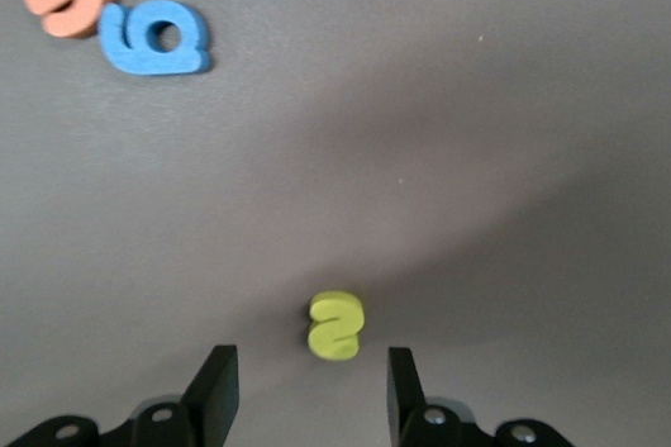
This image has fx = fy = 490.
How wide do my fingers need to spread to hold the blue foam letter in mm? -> 23 mm
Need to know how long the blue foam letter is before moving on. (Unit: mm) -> 35 mm
